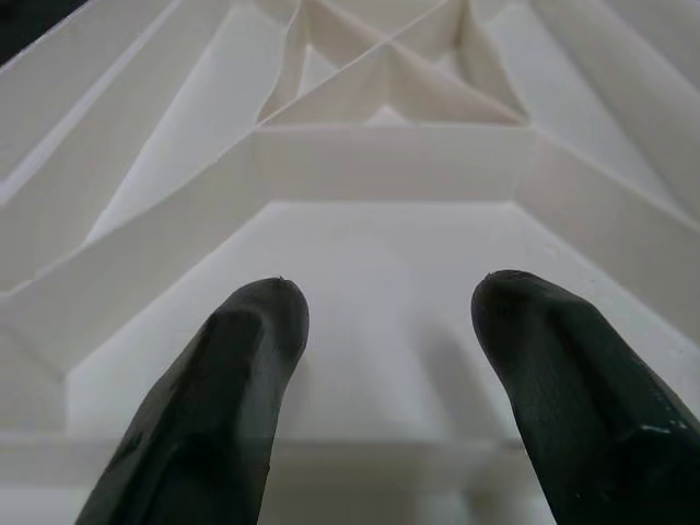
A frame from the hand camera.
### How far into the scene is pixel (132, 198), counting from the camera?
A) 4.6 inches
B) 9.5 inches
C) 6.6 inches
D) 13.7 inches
C

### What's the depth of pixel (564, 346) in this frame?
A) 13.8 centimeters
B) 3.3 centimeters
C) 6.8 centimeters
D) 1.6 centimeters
C

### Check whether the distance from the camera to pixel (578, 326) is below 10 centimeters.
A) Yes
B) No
A

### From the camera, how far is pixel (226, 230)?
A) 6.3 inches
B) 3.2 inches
A

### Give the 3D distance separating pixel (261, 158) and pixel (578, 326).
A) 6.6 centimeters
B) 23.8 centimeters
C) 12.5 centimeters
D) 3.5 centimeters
C

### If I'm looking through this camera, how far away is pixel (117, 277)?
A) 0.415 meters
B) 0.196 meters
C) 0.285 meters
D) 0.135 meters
D

